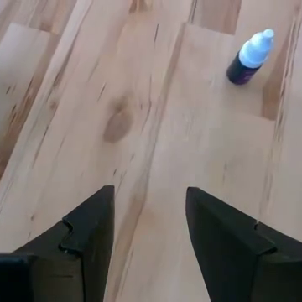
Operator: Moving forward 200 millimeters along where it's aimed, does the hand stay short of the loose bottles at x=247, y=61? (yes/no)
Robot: No.
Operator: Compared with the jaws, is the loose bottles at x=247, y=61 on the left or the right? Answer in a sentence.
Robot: The loose bottles at x=247, y=61 is positioned to the gripper's right.
